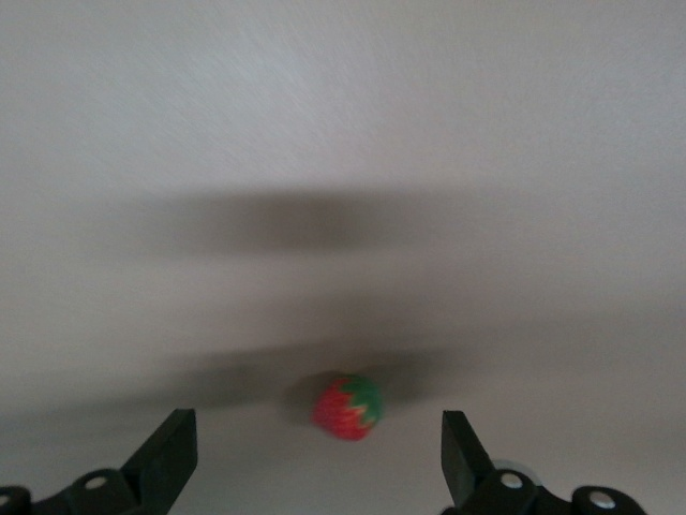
### How wide is the strawberry from the gripper's point of view?
approximately 2.9 centimetres

